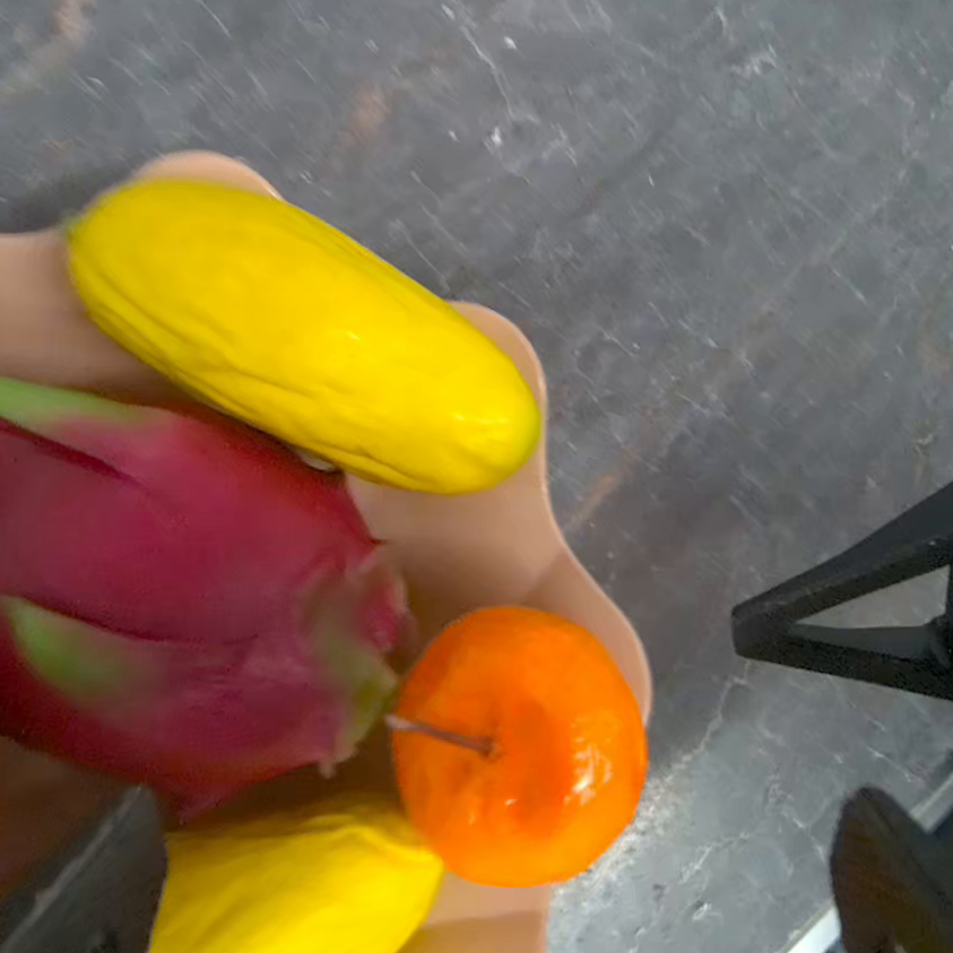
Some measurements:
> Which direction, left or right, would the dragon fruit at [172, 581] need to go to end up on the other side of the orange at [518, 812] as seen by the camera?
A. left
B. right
B. right
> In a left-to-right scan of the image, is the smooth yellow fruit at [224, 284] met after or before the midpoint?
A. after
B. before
B. before
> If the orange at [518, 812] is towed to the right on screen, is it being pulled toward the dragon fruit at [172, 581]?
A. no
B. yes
A. no
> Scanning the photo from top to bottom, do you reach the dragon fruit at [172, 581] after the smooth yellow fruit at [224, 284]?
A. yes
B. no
A. yes
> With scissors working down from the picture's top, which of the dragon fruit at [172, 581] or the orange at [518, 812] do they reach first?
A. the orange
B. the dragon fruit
B. the dragon fruit
